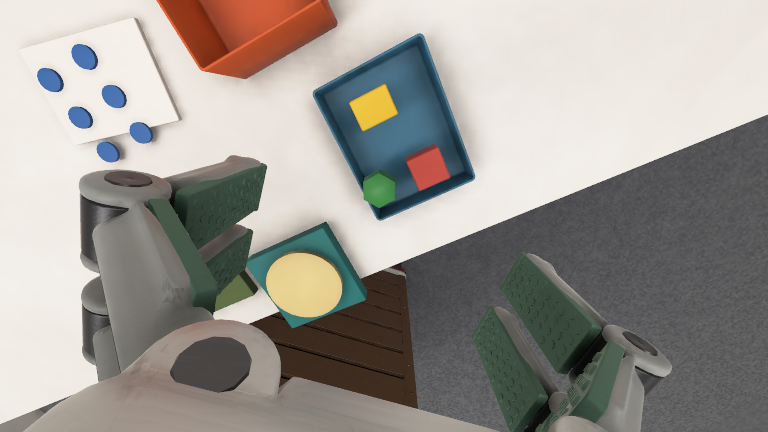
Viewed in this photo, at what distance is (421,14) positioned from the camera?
13.34 inches

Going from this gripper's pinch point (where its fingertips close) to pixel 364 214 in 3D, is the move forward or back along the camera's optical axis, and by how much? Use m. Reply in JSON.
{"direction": "forward", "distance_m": 0.303}

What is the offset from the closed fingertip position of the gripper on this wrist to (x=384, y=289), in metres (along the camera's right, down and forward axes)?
(0.003, 0.242, 0.888)

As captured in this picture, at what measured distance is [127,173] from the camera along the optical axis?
6.7cm

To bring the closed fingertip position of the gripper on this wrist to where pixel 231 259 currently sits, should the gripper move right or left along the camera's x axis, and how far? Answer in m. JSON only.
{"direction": "left", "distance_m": 0.058}

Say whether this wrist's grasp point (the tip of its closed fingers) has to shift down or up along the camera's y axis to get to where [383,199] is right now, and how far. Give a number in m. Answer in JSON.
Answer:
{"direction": "up", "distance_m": 0.039}

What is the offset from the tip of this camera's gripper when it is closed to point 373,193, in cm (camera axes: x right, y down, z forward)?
(-1.1, -4.6, 21.0)

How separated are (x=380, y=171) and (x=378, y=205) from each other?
0.042 metres

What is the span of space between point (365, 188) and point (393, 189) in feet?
0.111

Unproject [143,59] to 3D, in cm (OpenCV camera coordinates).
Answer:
(-29.9, -19.4, 35.4)

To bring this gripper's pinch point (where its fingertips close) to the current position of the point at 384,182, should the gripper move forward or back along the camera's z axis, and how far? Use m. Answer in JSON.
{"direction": "forward", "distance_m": 0.209}

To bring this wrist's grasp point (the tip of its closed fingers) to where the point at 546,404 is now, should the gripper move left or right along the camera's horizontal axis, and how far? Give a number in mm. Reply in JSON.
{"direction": "right", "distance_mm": 56}

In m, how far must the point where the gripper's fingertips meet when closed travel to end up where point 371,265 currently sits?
0.341

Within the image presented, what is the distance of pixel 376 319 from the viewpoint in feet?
2.824

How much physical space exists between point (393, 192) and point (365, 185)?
0.114 ft

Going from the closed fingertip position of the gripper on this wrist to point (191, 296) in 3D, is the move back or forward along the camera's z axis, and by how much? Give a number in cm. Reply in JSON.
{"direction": "back", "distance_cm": 8.2}

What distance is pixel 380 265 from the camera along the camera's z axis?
0.462 metres

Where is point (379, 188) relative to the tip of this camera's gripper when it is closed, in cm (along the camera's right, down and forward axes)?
(-0.4, -5.2, 20.8)

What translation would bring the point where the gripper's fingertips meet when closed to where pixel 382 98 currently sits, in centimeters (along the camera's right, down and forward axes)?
(0.0, -14.3, 17.1)

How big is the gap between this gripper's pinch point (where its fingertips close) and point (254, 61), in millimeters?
310
